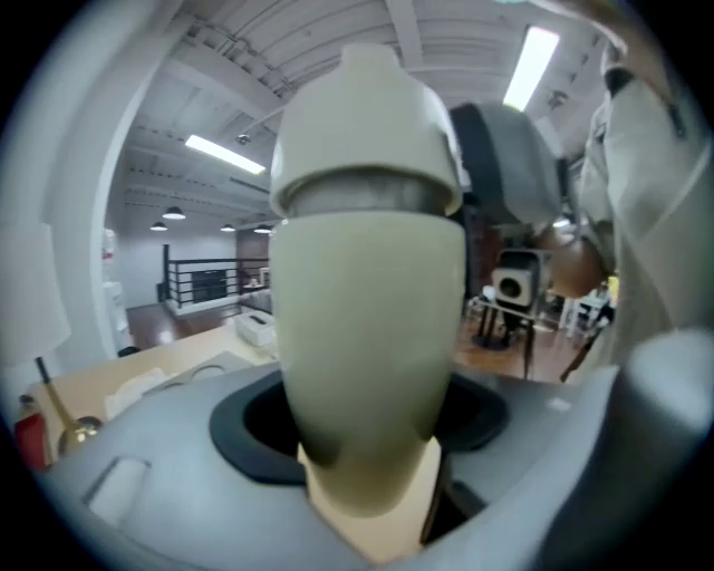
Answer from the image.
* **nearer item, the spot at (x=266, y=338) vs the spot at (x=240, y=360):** The spot at (x=240, y=360)
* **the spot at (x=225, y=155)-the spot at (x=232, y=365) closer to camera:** The spot at (x=232, y=365)
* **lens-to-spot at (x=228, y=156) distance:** 1.425 meters
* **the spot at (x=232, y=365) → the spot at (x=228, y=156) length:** 2.391 meters
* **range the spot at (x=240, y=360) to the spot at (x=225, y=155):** 2.372 meters
